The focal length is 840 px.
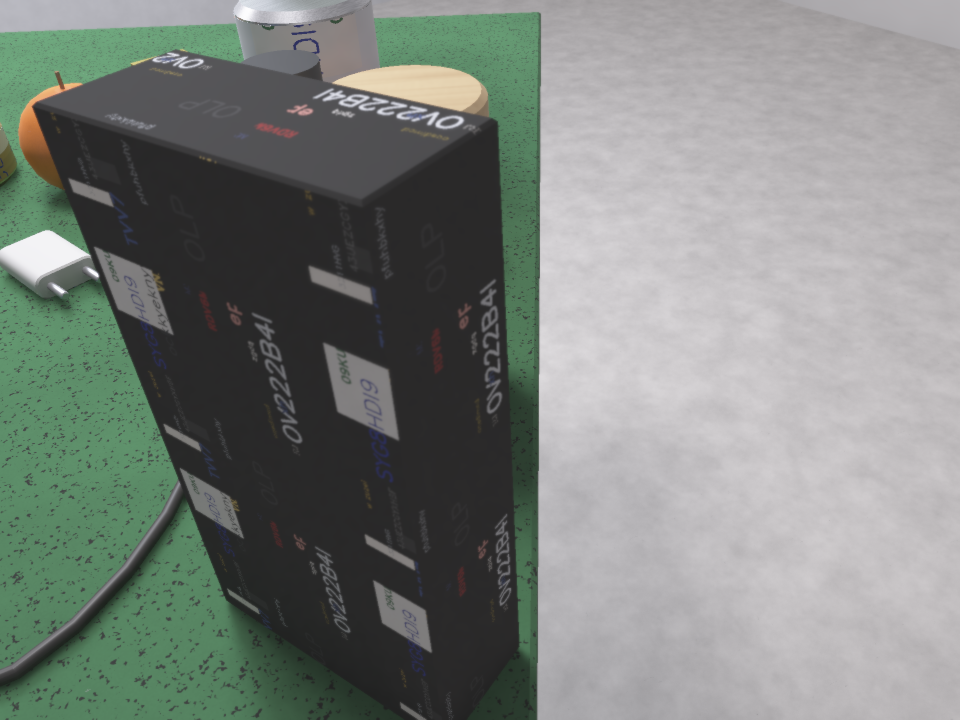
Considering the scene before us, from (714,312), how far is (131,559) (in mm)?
1456

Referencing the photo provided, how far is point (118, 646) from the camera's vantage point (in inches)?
10.39

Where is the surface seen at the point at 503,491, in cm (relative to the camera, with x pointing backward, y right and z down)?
(-20.8, 0.6, 3.3)

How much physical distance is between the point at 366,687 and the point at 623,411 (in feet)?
3.92

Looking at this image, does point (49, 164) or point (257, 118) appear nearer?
point (257, 118)

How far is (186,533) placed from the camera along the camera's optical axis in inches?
11.78

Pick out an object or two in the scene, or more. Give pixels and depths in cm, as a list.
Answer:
- plug [48,264]: 42.7 cm

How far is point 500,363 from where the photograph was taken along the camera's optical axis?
18.5 cm

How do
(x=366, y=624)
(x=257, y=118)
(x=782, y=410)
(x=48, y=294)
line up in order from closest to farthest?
(x=257, y=118) → (x=366, y=624) → (x=48, y=294) → (x=782, y=410)

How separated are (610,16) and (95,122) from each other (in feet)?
10.71

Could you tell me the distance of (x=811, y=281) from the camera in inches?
66.18

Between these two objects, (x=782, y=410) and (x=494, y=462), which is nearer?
(x=494, y=462)

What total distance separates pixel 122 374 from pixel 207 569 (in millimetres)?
129

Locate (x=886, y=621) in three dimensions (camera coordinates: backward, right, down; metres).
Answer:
(-1.068, 0.518, 0.333)

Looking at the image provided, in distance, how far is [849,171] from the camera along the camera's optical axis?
6.715 ft

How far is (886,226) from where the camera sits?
1833 mm

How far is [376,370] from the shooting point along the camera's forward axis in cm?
15.1

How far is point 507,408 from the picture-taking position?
7.67 inches
